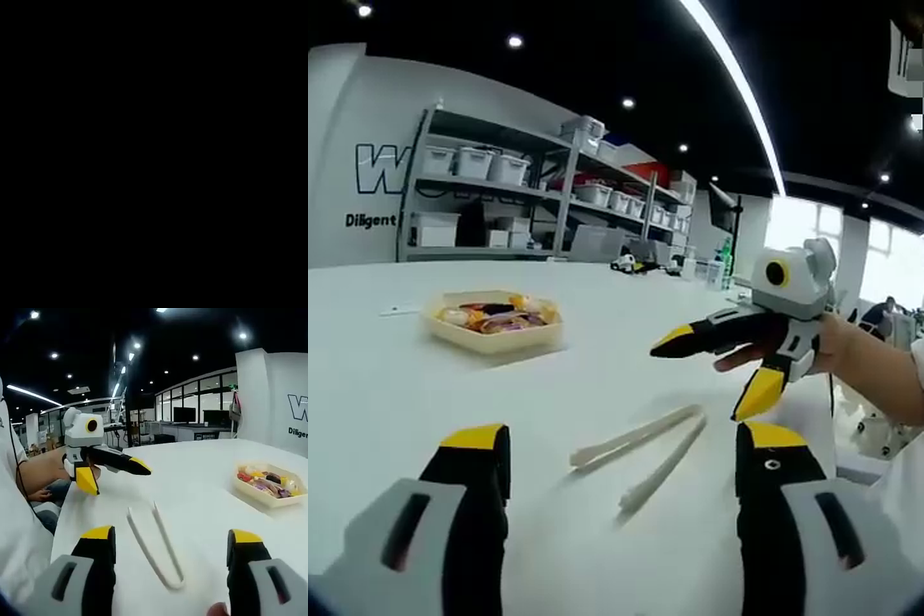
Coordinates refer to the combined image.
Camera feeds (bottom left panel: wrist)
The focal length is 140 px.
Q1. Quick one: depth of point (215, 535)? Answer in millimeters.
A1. 153 mm

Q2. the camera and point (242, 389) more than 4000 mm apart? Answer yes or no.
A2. no

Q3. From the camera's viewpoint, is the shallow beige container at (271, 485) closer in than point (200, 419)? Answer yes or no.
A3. yes

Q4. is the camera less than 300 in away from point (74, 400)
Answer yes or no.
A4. yes

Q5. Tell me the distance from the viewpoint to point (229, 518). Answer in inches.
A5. 7.0 in

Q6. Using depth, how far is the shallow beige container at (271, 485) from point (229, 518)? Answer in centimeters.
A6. 14.1 cm

